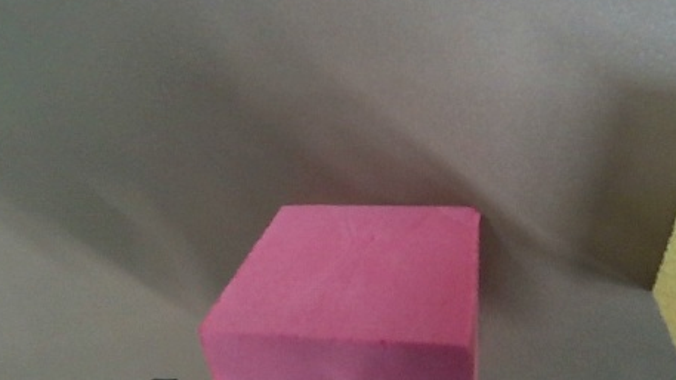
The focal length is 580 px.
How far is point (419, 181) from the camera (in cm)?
16.2
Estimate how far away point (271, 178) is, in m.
0.171
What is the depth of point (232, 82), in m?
0.159
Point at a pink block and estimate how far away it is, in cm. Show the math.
Location: (352, 361)
Endpoints: (209, 365), (476, 372)
Apparent span = √((476 − 209)² + (372 − 365)²) = 267 px
True span ≈ 5.8 cm
Distance from the camera = focal length × true span / apparent span = 580 × 5.8 / 267 = 12.6 cm
